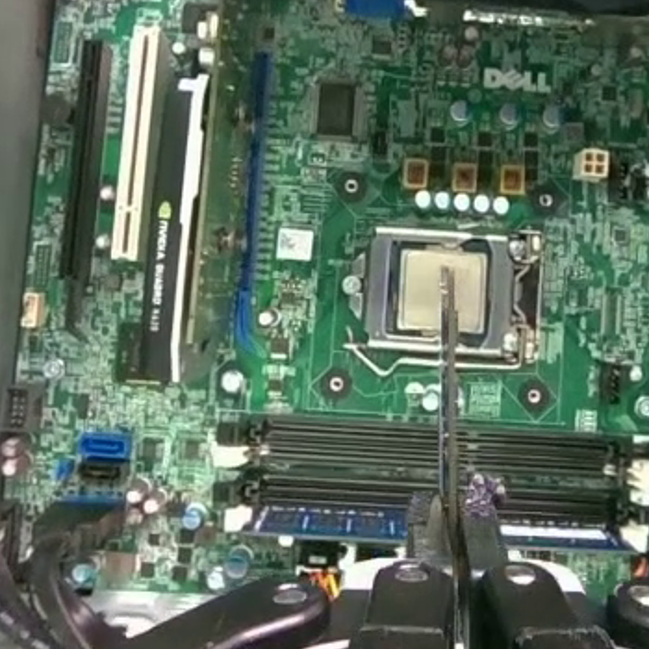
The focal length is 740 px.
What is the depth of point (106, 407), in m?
0.272
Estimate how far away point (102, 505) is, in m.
0.259
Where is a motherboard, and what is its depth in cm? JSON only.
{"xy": [269, 160], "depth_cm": 28.1}
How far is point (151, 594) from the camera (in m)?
0.268
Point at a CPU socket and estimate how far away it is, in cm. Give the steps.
Pixel: (496, 266)
Opposite edges: (362, 290), (538, 297)
Span in pixels = sqrt((538 - 362)^2 + (297 - 290)^2) = 176 px
Physical span ≈ 6.7 cm
Distance from the camera = focal length * physical span / span in pixels = 740 * 6.7 / 176 = 28.2 cm
